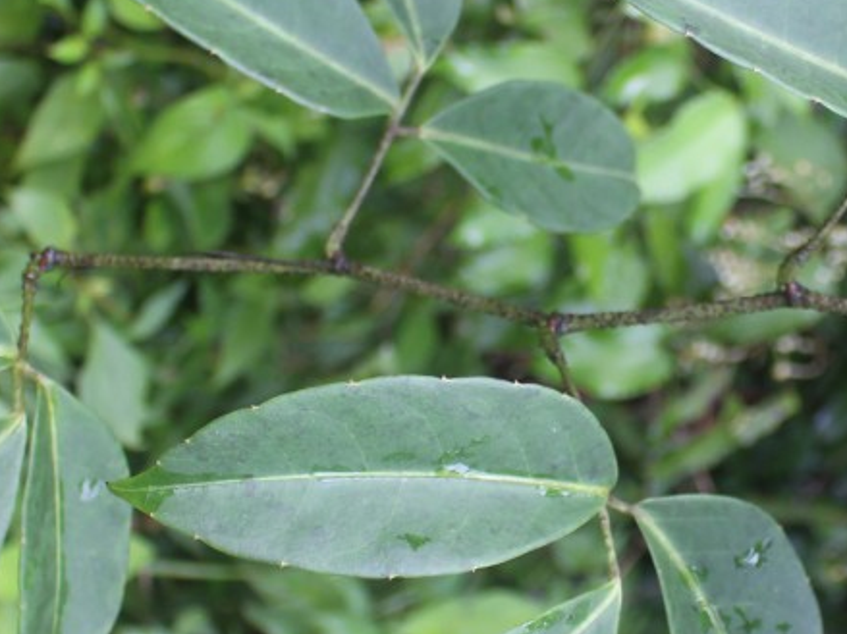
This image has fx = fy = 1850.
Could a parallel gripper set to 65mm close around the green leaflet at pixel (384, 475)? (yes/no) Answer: yes
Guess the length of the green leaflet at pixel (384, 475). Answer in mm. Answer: 73mm
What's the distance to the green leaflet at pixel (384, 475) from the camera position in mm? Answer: 272mm
